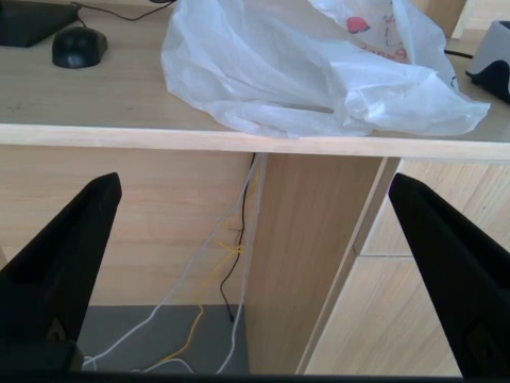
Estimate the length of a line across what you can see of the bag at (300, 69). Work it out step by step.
Real size ≈ 28.2 cm
Edges: (163, 69), (453, 69)
Apparent size = 453 - 163 = 290 px
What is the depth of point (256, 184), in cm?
88.3
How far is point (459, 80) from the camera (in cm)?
44.6
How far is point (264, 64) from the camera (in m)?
0.273
